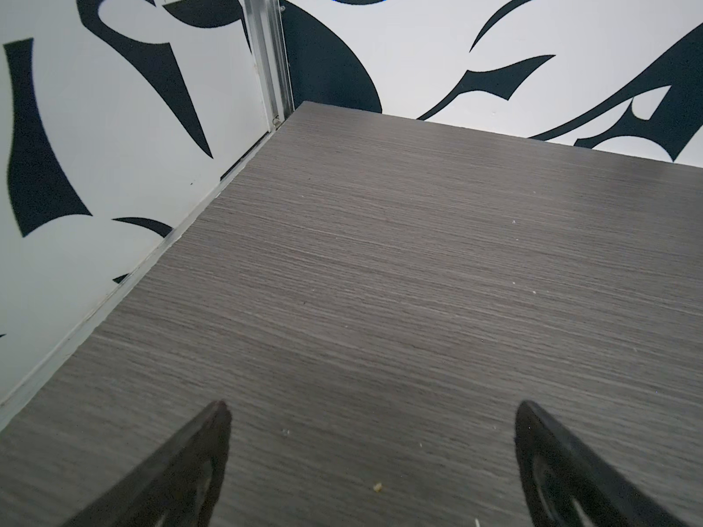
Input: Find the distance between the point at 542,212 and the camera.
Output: About 10.8 inches
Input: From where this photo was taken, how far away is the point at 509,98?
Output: About 14.3 inches
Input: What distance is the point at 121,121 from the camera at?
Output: About 9.9 inches
